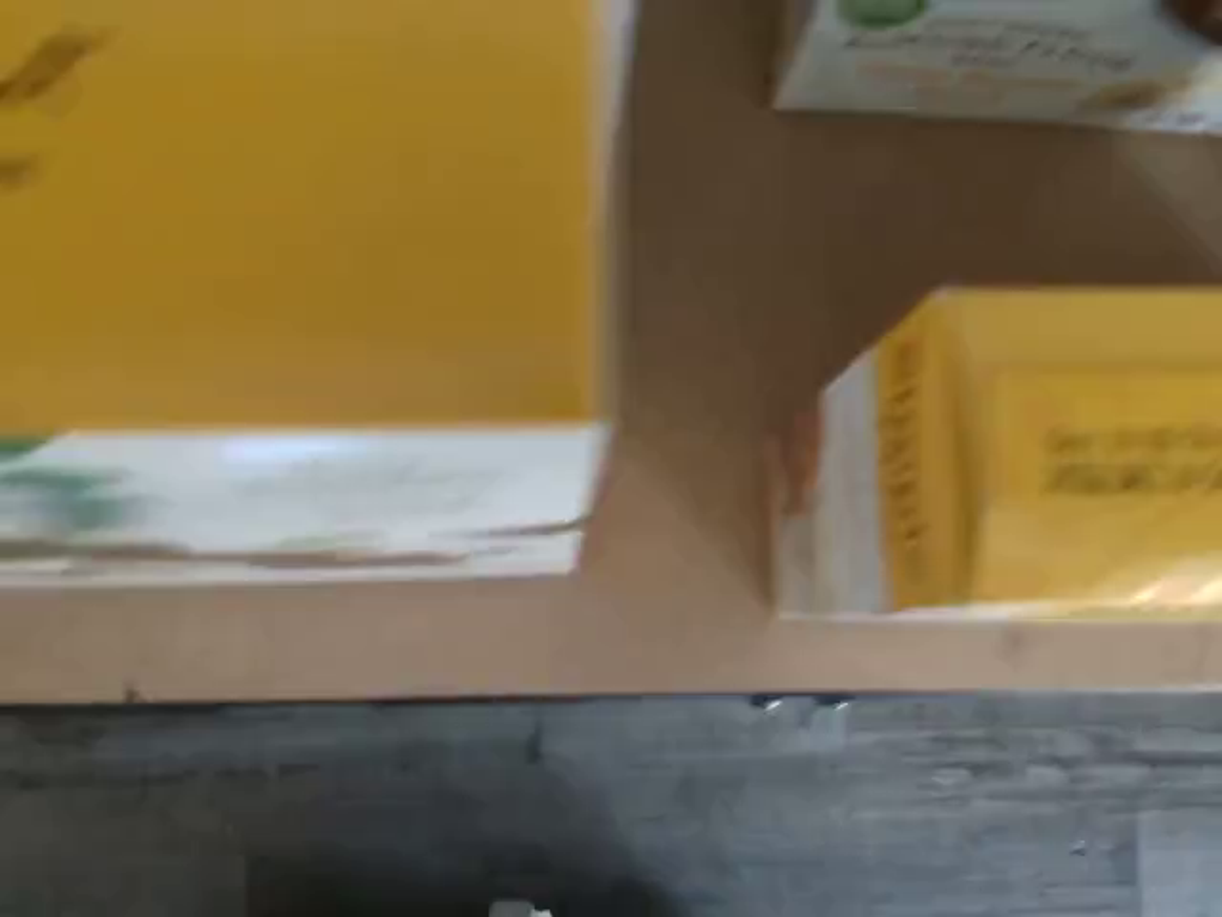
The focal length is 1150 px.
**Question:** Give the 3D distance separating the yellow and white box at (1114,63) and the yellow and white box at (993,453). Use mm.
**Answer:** 163 mm.

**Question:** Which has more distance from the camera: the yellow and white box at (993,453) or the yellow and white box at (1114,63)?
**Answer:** The yellow and white box at (1114,63).

